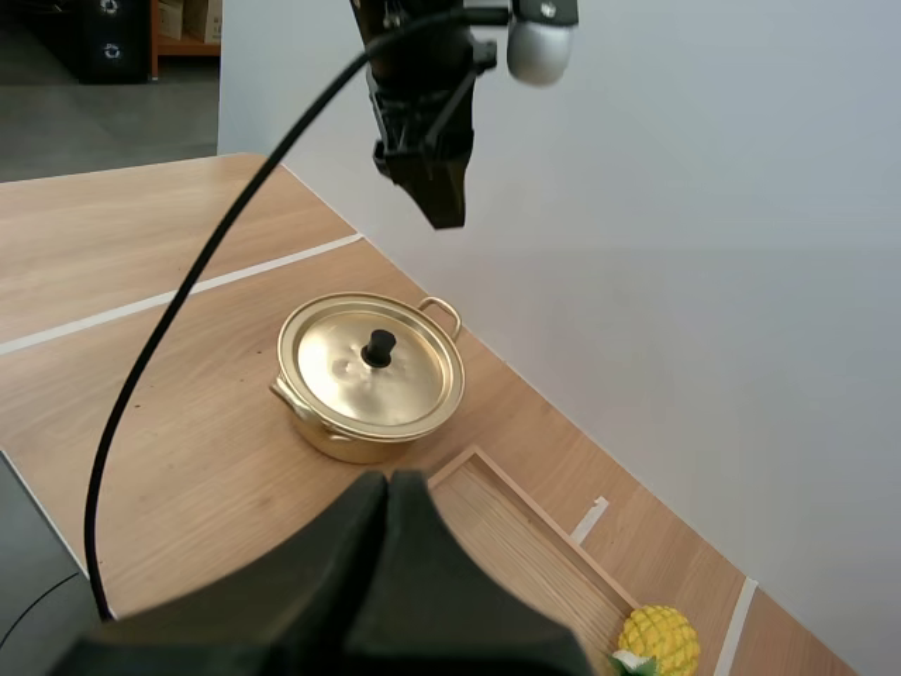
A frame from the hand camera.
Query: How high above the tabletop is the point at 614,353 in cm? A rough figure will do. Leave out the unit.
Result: 11
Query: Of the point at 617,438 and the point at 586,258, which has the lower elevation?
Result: point at 617,438
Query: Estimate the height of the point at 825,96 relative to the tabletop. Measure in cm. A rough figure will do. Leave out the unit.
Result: 39
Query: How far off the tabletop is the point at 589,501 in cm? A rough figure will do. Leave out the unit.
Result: 0
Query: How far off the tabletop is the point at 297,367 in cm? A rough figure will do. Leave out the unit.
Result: 7
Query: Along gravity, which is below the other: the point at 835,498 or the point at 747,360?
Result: point at 835,498
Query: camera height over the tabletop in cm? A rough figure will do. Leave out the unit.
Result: 42
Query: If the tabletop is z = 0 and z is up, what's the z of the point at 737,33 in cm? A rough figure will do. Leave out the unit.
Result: 39
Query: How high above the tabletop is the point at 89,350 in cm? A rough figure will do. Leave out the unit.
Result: 0
